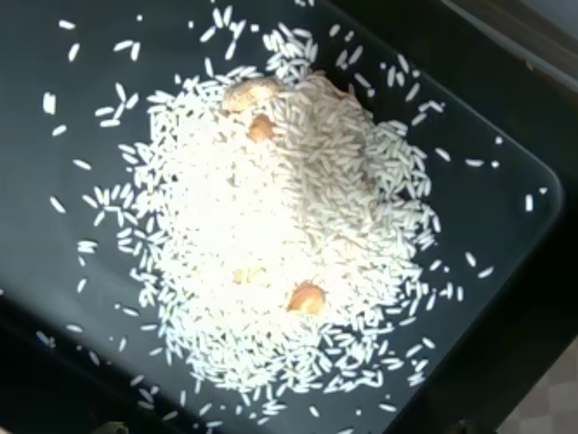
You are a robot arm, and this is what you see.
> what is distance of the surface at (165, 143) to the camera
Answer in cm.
20.3 cm.
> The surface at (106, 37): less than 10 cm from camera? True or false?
False.
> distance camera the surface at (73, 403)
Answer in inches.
8.2 in.
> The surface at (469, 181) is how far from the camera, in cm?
20.6 cm.
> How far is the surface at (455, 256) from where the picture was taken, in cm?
21.0 cm.
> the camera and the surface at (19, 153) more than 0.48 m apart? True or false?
False.
